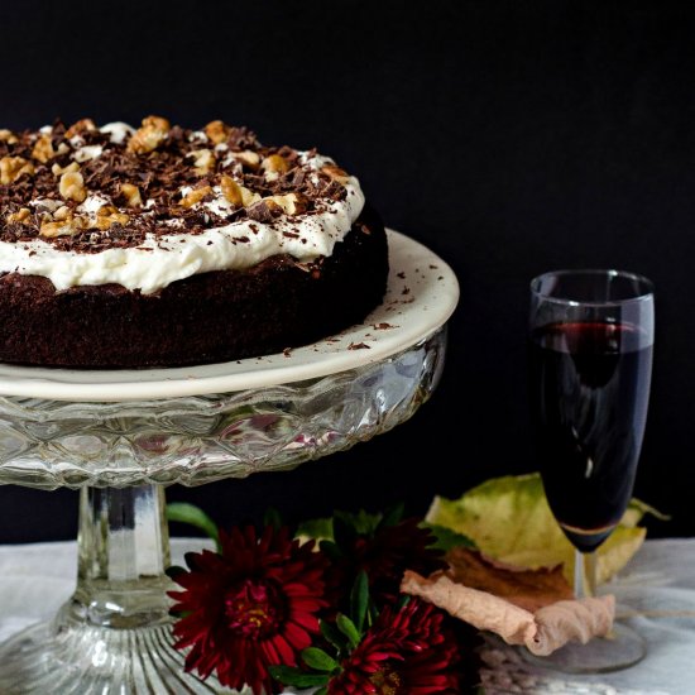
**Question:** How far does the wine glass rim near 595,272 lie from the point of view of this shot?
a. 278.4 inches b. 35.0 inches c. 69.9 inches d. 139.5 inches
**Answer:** b

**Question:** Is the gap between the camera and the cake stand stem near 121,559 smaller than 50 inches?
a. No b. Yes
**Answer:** b

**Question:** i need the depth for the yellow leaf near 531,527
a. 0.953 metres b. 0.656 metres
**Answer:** a

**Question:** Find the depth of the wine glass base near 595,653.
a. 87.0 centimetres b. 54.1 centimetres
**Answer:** a

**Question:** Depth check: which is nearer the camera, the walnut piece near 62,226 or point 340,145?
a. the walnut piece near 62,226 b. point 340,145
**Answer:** a

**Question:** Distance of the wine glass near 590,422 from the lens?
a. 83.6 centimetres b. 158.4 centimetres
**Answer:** a

